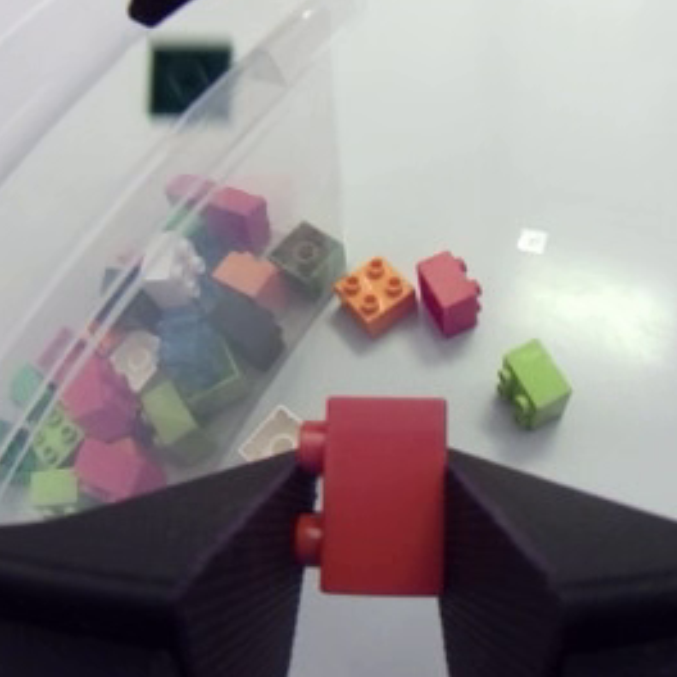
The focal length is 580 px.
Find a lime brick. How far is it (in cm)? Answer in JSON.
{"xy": [534, 380], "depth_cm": 25.3}
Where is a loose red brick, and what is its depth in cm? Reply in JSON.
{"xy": [447, 293], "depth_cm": 28.5}
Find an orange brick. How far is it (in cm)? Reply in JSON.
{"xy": [373, 293], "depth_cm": 30.1}
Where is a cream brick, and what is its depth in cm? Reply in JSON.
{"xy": [270, 432], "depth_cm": 27.1}
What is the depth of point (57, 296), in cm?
13.4
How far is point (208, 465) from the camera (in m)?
0.272
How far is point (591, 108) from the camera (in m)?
0.386
